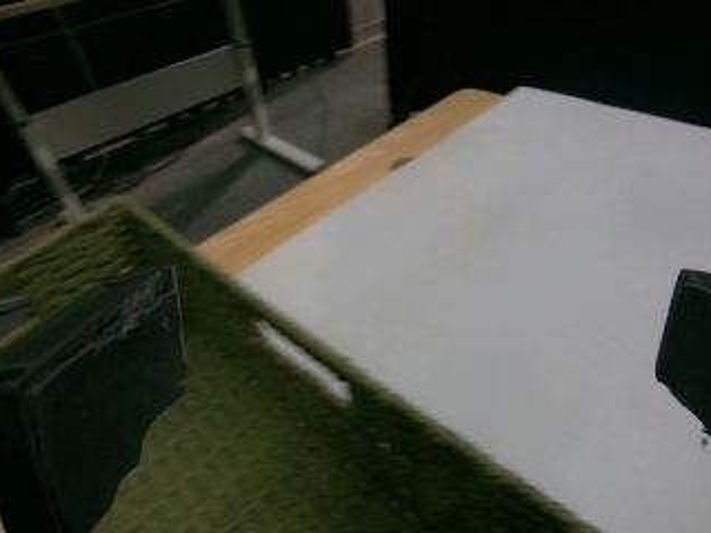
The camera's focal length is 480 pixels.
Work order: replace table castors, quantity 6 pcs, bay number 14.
Say the depth of the surface at (249,180). Answer in a sentence. -> Along the camera's viewing axis, the surface at (249,180) is 176 centimetres out.
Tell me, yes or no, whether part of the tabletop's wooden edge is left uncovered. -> Yes, it is.
What depth does the camera see the surface at (625,489) at? Answer in a sentence. -> Looking through the camera, the surface at (625,489) is about 27 centimetres away.
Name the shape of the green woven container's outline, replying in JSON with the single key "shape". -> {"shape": "rectangular"}
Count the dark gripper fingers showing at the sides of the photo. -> Two fingers
So which is further, the spot at (349,176) or the surface at (285,85)? Answer in a sentence. -> Of the spot at (349,176) and the surface at (285,85), the one sitting further away is the surface at (285,85).
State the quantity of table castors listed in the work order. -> The work order lists 6 pcs of table castors.
The surface at (665,200) is how far from the camera? Answer in a sentence. -> Relative to the camera, the surface at (665,200) sits at a depth of 47 centimetres.
